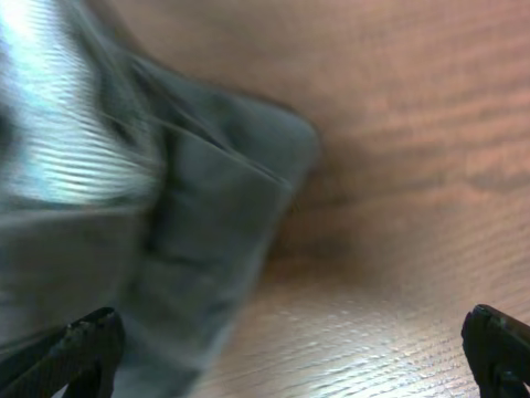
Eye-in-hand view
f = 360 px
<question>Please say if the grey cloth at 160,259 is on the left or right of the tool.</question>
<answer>left</answer>
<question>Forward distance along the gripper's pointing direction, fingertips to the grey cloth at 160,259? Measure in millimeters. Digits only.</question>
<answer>64</answer>
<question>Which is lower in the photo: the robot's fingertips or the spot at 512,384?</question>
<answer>the spot at 512,384</answer>
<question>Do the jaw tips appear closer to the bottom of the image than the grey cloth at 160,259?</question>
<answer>yes</answer>
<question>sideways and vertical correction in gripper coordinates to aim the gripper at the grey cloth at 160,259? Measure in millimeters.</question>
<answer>left 60, down 24</answer>
